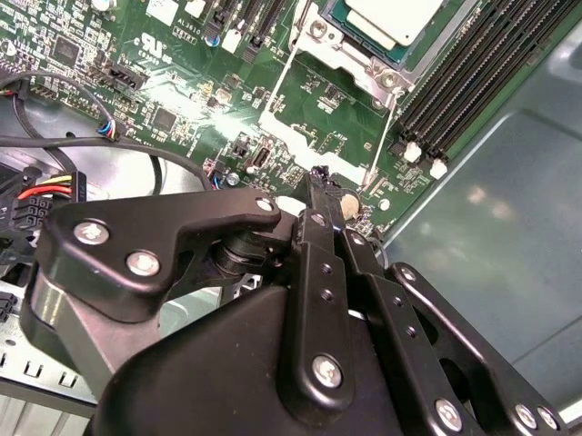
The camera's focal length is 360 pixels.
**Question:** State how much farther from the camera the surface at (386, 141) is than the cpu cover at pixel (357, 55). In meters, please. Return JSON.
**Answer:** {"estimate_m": 0.033}

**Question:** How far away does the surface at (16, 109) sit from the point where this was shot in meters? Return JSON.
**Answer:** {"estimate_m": 0.198}

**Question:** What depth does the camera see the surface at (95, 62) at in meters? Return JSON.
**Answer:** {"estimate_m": 0.191}

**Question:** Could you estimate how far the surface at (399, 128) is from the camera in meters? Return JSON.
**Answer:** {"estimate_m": 0.213}

